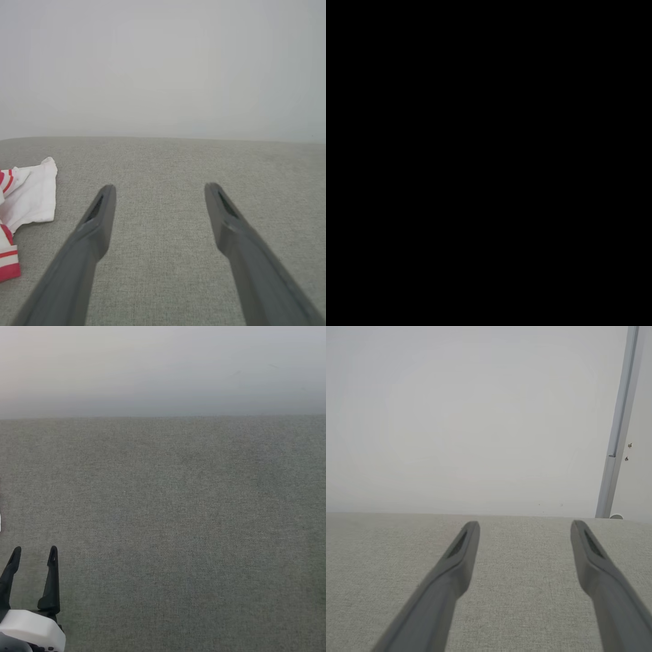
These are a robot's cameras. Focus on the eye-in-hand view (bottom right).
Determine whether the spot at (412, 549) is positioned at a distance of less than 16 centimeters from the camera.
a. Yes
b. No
b
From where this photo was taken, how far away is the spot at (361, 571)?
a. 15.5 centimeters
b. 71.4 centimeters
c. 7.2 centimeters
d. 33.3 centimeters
d
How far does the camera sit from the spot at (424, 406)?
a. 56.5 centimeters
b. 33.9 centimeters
a
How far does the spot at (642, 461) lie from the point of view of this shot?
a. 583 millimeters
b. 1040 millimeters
a
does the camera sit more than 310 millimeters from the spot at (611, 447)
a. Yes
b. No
a
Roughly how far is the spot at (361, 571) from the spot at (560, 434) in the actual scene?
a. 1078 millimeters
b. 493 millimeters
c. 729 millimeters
b
